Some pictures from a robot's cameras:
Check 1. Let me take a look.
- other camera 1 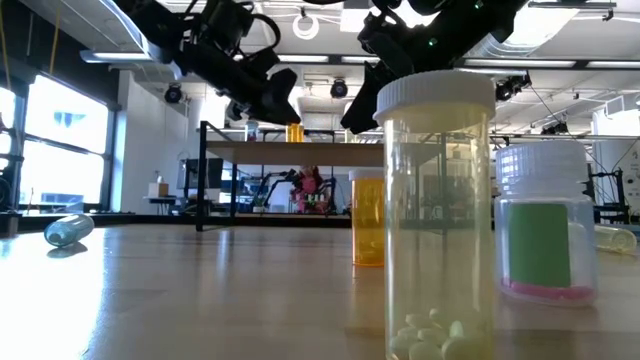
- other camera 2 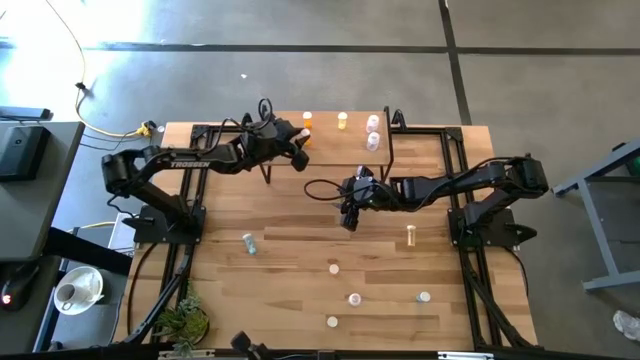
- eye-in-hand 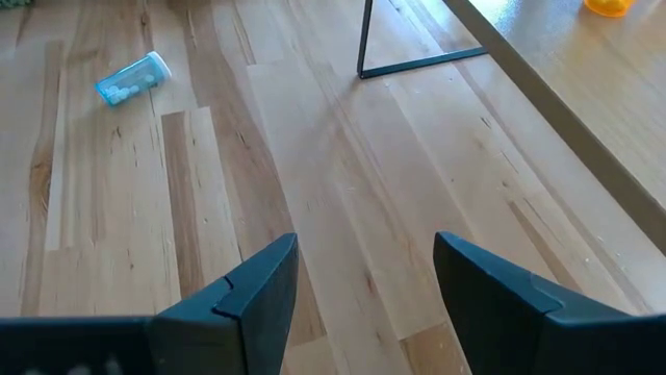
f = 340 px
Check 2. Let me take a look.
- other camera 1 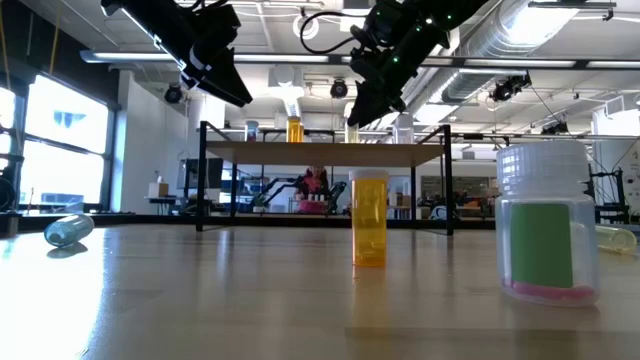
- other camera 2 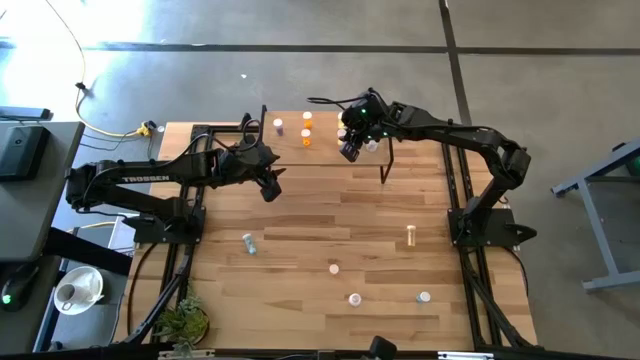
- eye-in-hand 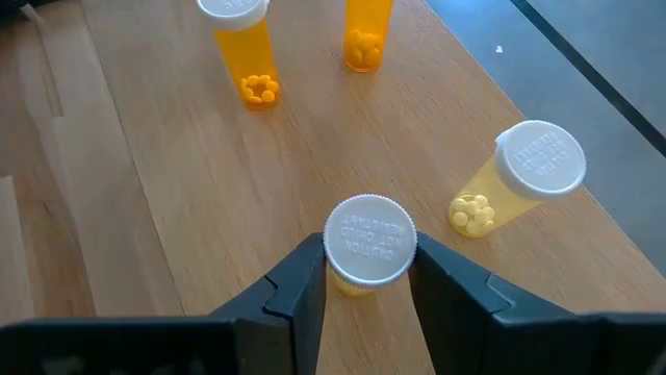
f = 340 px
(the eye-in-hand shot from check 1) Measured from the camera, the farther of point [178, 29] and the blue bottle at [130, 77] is point [178, 29].
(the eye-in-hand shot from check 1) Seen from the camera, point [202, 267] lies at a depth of 24.0 centimetres.
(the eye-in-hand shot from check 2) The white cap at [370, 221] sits 9.6 centimetres from the camera.
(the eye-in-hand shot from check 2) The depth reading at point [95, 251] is 29.3 centimetres.
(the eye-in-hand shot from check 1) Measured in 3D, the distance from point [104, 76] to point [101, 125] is 6.5 centimetres.
